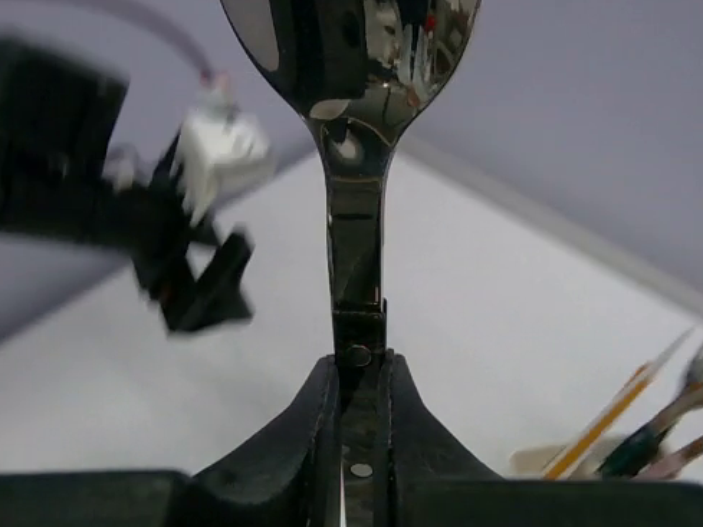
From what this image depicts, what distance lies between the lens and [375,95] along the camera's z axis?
105 mm

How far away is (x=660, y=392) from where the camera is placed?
23.03 inches

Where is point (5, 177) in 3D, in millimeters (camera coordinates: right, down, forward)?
(-188, -47, 321)

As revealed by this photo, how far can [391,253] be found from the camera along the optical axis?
2.459 ft

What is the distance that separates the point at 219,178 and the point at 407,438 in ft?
1.030

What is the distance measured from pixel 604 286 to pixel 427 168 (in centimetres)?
31.6

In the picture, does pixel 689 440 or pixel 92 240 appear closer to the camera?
pixel 92 240

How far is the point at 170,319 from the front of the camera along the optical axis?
42.5 cm

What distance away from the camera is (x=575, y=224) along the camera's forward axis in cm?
77.3

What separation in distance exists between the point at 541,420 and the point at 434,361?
130 millimetres

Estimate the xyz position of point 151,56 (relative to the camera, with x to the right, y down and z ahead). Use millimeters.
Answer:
(-229, -238, 678)

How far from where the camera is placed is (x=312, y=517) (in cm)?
6.0

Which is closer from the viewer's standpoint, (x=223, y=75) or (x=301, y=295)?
(x=301, y=295)

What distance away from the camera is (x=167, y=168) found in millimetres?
410

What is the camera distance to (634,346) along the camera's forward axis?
2.056ft

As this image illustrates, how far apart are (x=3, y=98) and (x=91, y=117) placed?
4.3cm

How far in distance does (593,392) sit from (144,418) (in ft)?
1.579

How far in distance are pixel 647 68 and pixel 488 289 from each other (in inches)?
11.81

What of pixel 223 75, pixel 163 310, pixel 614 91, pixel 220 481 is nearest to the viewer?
pixel 220 481

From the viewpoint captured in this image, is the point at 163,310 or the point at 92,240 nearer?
the point at 92,240

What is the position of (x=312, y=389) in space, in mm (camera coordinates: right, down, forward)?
(-8, 26, 116)

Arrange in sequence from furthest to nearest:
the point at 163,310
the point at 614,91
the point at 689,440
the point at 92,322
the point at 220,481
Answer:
1. the point at 92,322
2. the point at 614,91
3. the point at 689,440
4. the point at 163,310
5. the point at 220,481

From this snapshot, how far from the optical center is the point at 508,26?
2.297ft
